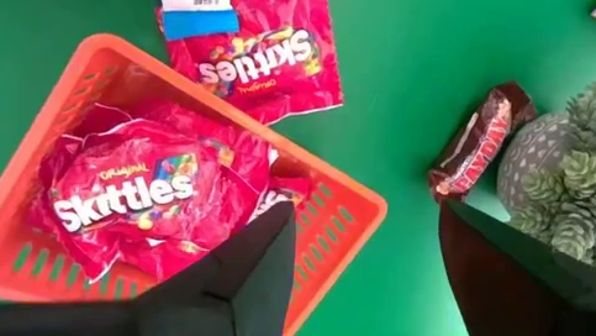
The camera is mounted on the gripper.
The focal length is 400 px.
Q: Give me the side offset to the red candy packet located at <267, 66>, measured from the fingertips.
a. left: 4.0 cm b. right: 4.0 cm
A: a
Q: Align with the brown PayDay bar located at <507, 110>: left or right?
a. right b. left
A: a
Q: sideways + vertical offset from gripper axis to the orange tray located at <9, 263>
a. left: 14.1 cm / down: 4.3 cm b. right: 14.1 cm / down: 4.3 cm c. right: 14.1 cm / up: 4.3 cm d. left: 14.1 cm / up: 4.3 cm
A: a
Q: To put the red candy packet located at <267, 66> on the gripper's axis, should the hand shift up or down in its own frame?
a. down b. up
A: b
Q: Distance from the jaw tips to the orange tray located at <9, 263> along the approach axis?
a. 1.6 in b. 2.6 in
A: a
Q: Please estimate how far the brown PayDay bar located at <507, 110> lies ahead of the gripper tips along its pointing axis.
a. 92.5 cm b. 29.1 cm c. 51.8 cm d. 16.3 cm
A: d
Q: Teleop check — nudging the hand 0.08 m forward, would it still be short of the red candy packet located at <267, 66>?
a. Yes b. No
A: a
